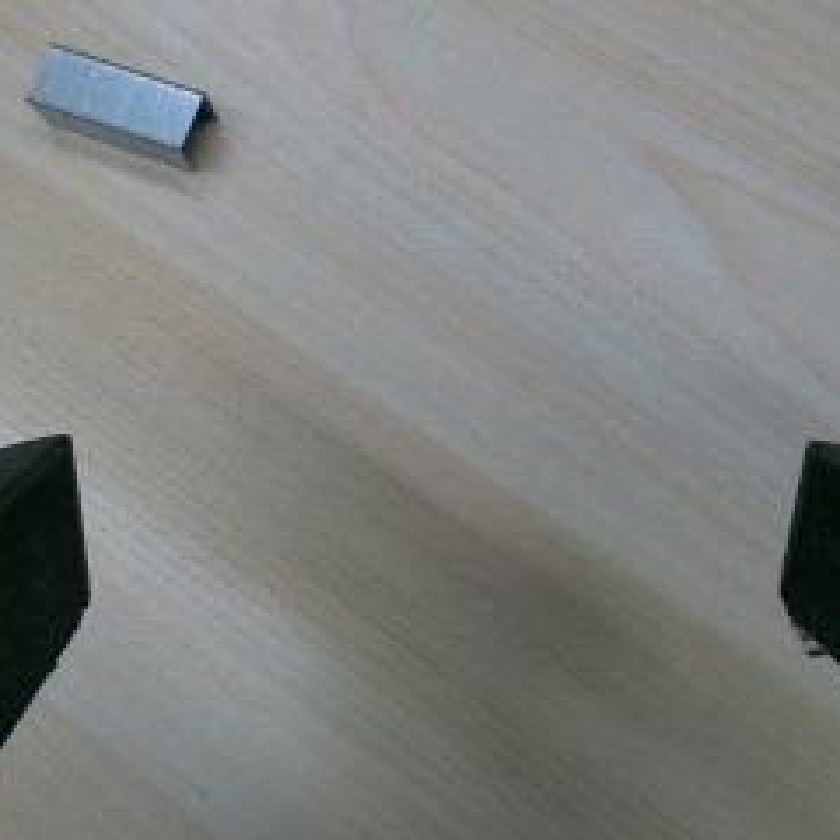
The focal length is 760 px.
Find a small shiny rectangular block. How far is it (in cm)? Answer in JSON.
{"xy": [96, 96], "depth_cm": 14.4}
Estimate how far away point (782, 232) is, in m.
0.14
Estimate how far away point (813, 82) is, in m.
0.14
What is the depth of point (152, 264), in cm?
15.0
